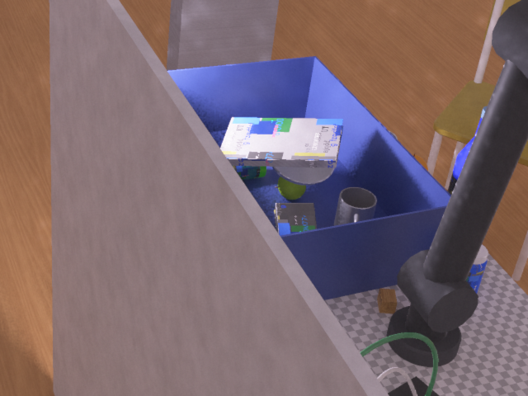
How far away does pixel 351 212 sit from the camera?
1.871 meters

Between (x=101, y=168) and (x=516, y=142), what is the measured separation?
74.2 centimetres

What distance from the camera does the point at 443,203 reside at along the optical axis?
1819 millimetres

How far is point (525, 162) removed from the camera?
3.032 metres

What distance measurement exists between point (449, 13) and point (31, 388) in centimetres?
328.4

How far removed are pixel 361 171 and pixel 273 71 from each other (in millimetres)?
311

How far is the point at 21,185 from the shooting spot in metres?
3.371

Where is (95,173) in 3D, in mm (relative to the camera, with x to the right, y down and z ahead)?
(-316, -46, 1809)

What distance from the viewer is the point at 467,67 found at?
4.564 meters

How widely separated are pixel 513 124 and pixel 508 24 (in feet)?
0.482

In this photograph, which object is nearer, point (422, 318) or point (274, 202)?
point (422, 318)

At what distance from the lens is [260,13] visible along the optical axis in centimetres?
374.8

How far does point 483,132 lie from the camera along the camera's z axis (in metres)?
1.464

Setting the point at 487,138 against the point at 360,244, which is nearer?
the point at 487,138

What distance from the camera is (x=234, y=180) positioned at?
46.62 inches

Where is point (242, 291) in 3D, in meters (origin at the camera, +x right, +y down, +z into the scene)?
(-0.027, 0.115, 1.182)
